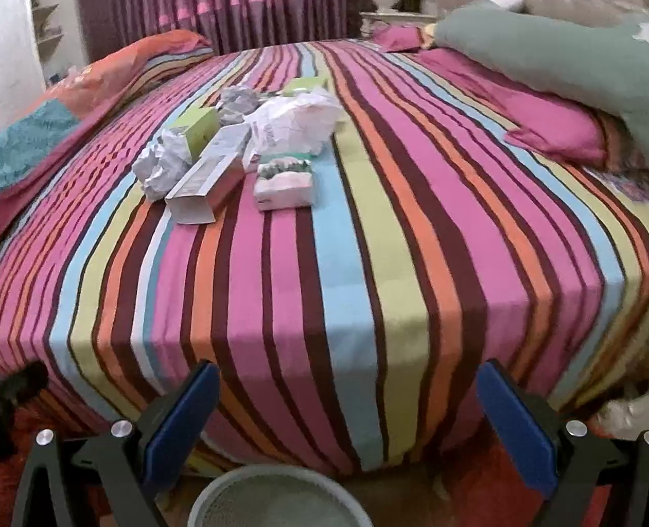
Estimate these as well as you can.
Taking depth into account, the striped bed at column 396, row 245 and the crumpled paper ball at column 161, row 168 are two hundred forty-four millimetres apart.
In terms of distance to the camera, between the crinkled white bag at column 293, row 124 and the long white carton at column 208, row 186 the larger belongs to the crinkled white bag.
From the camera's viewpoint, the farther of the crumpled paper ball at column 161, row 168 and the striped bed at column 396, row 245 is the crumpled paper ball.
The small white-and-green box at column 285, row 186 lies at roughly two hundred sixty-six millimetres from the camera.
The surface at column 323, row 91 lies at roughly three hundred nineteen millimetres from the camera.
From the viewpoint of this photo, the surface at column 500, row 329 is two hundred three millimetres away.
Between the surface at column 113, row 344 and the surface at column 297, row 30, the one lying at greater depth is the surface at column 297, row 30.
